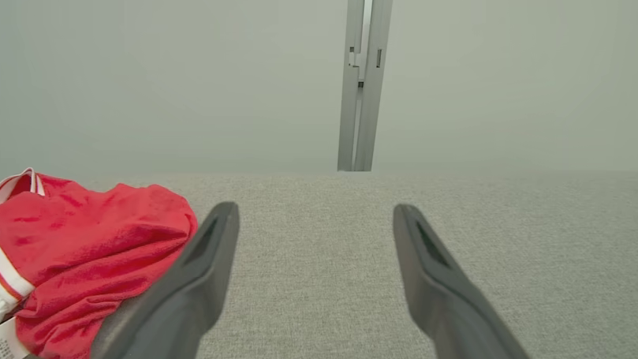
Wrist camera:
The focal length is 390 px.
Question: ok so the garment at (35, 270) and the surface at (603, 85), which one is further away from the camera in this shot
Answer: The surface at (603, 85).

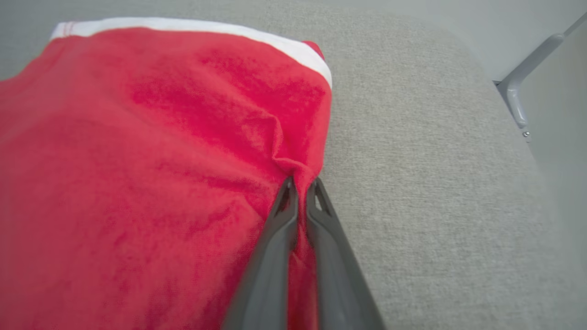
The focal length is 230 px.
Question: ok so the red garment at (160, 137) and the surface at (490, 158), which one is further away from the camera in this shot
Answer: The surface at (490, 158).

